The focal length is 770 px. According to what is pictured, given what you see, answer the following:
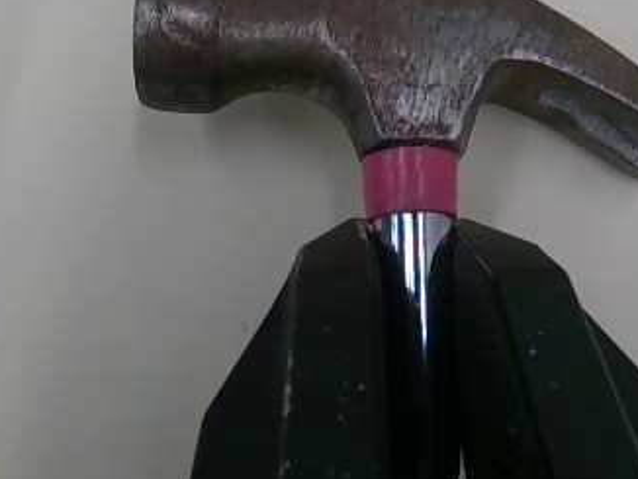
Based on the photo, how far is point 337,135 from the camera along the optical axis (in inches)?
4.45

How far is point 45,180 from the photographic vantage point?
0.376 feet

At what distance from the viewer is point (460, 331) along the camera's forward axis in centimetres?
9.0

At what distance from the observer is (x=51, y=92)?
0.386ft

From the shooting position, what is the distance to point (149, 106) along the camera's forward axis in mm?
106

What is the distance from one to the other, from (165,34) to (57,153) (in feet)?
0.098

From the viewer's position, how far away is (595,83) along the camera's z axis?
101mm

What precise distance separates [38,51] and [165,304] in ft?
0.149

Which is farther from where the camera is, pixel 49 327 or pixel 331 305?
pixel 49 327

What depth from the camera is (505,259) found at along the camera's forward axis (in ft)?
0.268

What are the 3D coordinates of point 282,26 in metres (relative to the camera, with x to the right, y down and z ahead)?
(-0.005, -0.028, 0.098)

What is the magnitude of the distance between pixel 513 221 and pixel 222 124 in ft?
0.148

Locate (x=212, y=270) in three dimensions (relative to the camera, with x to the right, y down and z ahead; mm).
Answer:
(-15, 4, 110)

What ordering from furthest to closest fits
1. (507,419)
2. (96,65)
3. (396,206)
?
(96,65), (396,206), (507,419)

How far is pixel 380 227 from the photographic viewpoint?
0.098 m

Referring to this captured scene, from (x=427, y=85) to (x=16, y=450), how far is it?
0.074 metres

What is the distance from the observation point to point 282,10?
0.322ft

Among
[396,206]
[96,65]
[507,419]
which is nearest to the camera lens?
[507,419]

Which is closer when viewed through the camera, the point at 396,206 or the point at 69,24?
the point at 396,206

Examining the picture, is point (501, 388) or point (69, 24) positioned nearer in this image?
point (501, 388)

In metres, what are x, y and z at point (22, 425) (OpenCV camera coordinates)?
(-0.040, 0.025, 0.108)

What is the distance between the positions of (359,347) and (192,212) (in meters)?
0.051

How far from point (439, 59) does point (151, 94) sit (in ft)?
0.127
